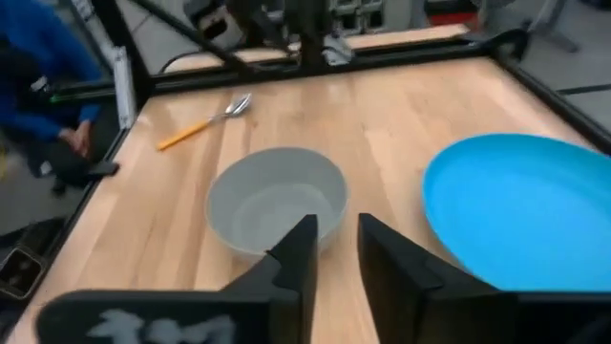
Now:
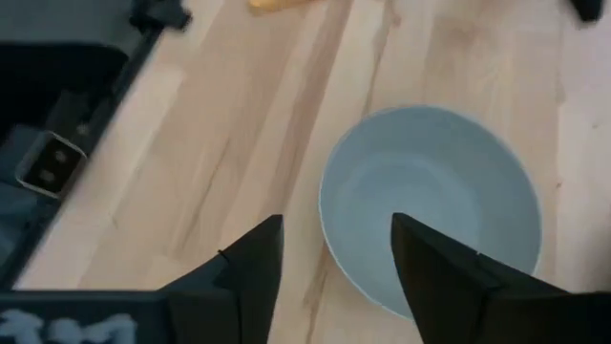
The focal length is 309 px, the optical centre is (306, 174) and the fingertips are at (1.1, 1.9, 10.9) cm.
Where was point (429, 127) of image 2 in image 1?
[275, 161]
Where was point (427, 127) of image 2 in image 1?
[274, 162]
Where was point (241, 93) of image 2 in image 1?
[159, 193]
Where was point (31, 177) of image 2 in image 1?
[3, 281]
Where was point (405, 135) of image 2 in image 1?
[265, 172]
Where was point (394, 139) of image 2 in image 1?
[260, 177]
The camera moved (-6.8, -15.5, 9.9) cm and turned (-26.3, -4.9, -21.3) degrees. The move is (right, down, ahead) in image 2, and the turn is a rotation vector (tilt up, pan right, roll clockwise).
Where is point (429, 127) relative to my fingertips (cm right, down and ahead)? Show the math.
In image 1: (275, 161)
Lens distortion: small
With the camera's turn undone = (275, 161) rotated by (26.3, 4.9, 21.3) degrees = (336, 1)
Parallax in y = 1 - 127 = -126 px
Pixels from centre = 1 - 174 = -173 px
Depth = (focal length * move down - pixels from centre * move ahead) / parallax = (309 * (-15.5) - (-173) * 9.9) / (-126) = (-4789.5 - (-1712.7)) / (-126) = -3076.8 / (-126) = 24.4 cm
Right of the camera = (x - centre x) * depth / focal length = (429 - 306) * 24.4 / 309 = 9.7 cm
Down from the camera = (y - centre y) * depth / focal length = (127 - 174) * 24.4 / 309 = -3.7 cm
Offset = (right, down, depth) - fingertips = (9.7, -3.7, 24.4) - (1.1, 1.9, 10.9) = (8.6, -5.6, 13.5) cm
If I closed now, would that point be between the fingertips? no
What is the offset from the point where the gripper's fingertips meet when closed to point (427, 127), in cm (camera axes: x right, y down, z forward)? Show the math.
In image 1: (274, 162)
Lens distortion: small
With the camera's turn undone = (274, 162) rotated by (26.3, 4.9, 21.3) degrees = (334, 2)
Parallax in y = 2 - 127 = -125 px
Pixels from centre = 2 - 174 = -172 px
Depth = (focal length * move down - pixels from centre * move ahead) / parallax = (309 * (-15.5) - (-172) * 9.9) / (-125) = (-4789.5 - (-1702.8)) / (-125) = -3086.7 / (-125) = 24.7 cm
Right of the camera = (x - centre x) * depth / focal length = (427 - 306) * 24.7 / 309 = 9.7 cm
Down from the camera = (y - centre y) * depth / focal length = (127 - 174) * 24.7 / 309 = -3.8 cm
Offset = (right, down, depth) - fingertips = (9.7, -3.8, 24.7) - (1.1, 1.9, 10.9) = (8.6, -5.7, 13.8) cm
If I closed now, would that point be between the fingertips? no
